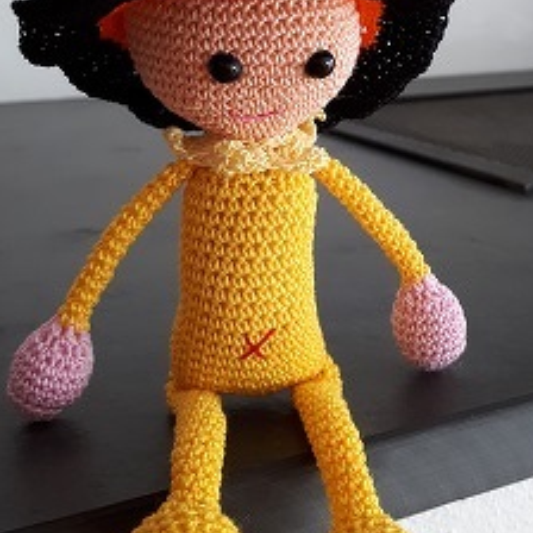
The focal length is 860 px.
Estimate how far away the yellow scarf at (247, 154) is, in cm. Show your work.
Endpoints: (177, 157), (324, 148)
Physical span ≈ 4.6 cm
Apparent span = √((324 - 177)² + (157 - 148)²) = 147 px
Depth = focal length × physical span / apparent span = 860 × 4.6 / 147 = 26.9 cm
